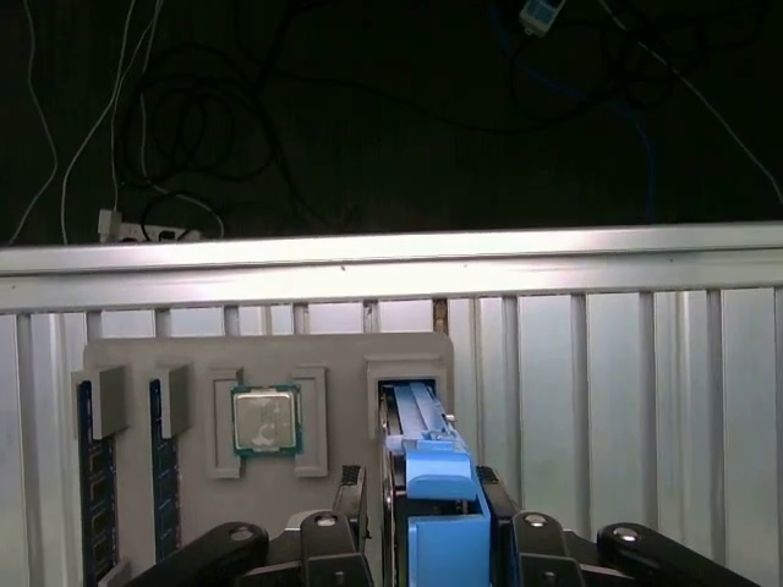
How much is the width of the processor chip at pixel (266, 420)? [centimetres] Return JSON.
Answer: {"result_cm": 3.7}
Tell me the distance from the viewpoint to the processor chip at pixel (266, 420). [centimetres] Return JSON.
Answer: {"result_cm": 25.7}
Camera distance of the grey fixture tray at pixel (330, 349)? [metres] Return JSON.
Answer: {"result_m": 0.270}
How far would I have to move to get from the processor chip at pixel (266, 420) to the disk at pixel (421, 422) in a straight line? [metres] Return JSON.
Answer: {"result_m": 0.112}
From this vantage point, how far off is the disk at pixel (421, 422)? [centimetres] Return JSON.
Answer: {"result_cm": 17.8}
